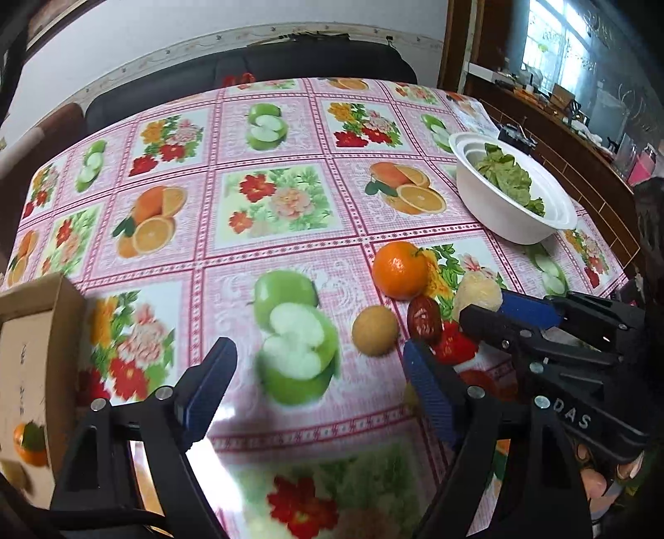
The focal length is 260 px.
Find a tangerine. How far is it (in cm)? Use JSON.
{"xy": [399, 272], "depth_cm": 14.4}
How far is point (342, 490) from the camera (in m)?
0.09
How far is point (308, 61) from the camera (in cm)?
93.1
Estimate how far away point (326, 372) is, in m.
0.13
